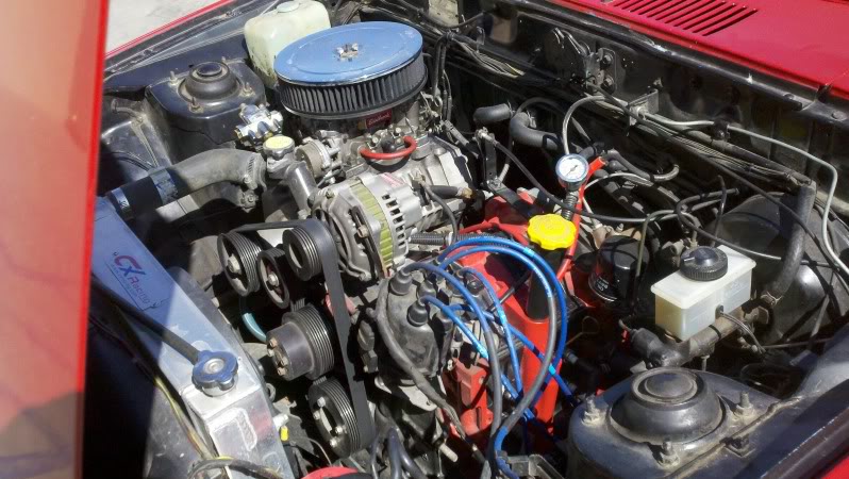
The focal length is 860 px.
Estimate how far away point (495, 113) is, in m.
1.455
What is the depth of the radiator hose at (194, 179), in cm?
129.0
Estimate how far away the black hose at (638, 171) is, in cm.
124.0
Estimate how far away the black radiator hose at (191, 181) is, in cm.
129.0
